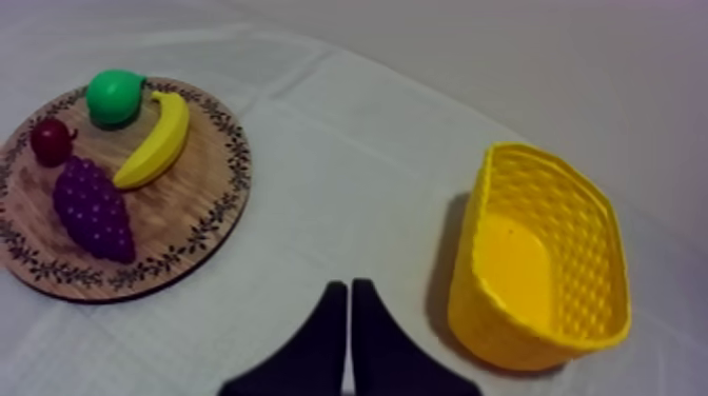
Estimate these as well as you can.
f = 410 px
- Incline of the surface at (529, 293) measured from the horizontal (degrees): 1
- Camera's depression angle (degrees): 49
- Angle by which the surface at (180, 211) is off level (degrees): 9
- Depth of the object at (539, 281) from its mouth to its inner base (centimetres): 10
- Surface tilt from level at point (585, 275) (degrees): 80
